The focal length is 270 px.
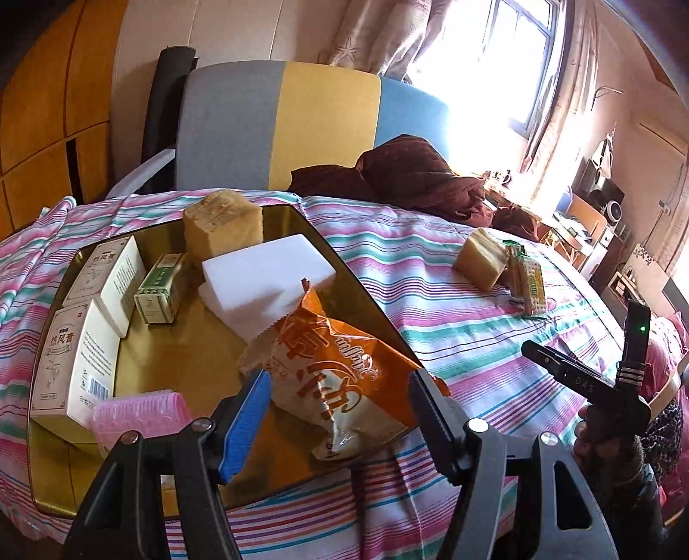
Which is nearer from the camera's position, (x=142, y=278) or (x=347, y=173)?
(x=142, y=278)

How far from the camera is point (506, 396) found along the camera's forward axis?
0.705 ft

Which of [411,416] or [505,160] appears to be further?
[505,160]

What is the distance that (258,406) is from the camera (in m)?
0.098

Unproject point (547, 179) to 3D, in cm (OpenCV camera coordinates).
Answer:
(141.7, -82.2, 122.9)

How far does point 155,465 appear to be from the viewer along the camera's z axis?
0.057 metres

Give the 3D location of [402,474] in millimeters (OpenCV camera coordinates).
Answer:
(44, 119, 149)

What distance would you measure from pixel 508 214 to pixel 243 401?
84.2 centimetres

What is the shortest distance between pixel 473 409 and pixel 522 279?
0.847 feet

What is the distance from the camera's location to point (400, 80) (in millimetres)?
830

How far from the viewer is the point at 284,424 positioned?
0.164 metres

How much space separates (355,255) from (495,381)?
0.720 ft

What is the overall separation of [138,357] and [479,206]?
25.29 inches

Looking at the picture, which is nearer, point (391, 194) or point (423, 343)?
point (423, 343)

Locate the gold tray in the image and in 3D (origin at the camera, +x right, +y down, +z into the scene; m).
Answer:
(327, 254), at (-0.010, -0.042, 0.238)

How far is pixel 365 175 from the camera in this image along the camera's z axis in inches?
20.90

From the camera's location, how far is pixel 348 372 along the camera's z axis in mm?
136

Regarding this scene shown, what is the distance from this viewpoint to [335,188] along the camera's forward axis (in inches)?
21.46
